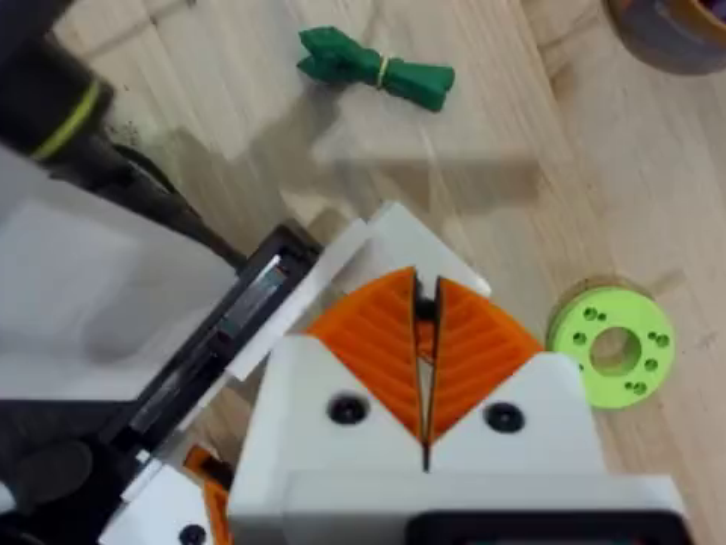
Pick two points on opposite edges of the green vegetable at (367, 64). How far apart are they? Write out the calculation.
Real size ≈ 9.4 cm
Edge pixels: (305, 48), (451, 87)
Size in pixels = √((451 − 305)² + (87 − 48)²) = 151 px
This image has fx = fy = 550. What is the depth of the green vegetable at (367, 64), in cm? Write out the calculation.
Distance from the camera = focal length × real size ÷ size in pixels = 550 × 9.4 ÷ 151 = 34.2 cm
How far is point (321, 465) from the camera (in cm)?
10.4
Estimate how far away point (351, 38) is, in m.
0.362
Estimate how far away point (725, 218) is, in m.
0.399
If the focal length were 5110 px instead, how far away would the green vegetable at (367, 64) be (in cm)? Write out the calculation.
Distance from the camera = focal length × real size ÷ size in pixels = 5110 × 9.4 ÷ 151 = 318.1 cm
